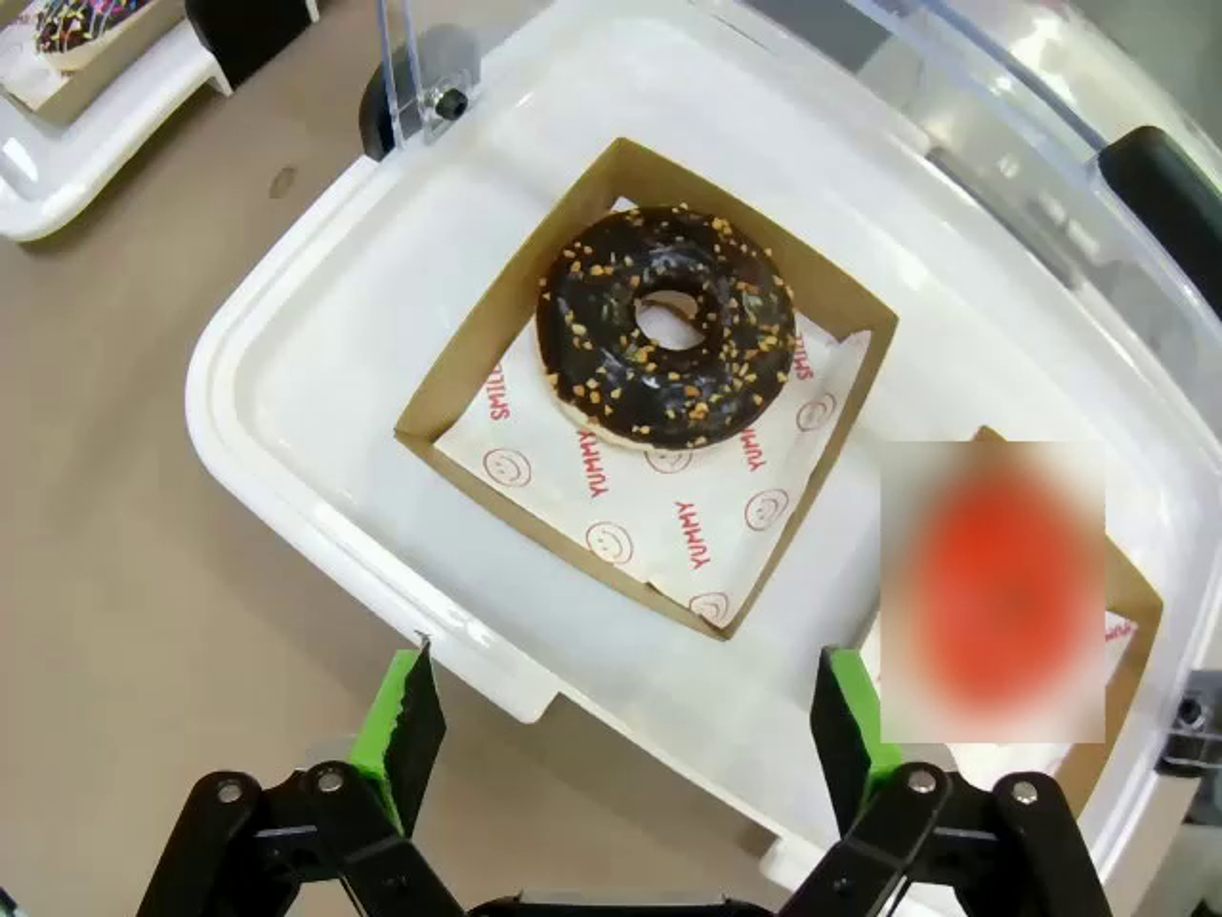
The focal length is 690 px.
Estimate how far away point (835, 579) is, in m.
0.255
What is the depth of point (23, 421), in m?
0.227
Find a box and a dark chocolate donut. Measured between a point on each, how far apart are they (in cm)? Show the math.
Box: pixel (631, 170), depth: about 24.8 cm
Dark chocolate donut: pixel (655, 396), depth: about 22.1 cm
Difference across the image: about 9.1 cm
Depth difference = 24.8 - 22.1 = 2.7 cm
Distance = sqrt(difference across the image^2 + depth difference^2) = sqrt(9.1^2 + 2.7^2) = 9.5 cm
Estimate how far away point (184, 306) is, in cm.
24.5
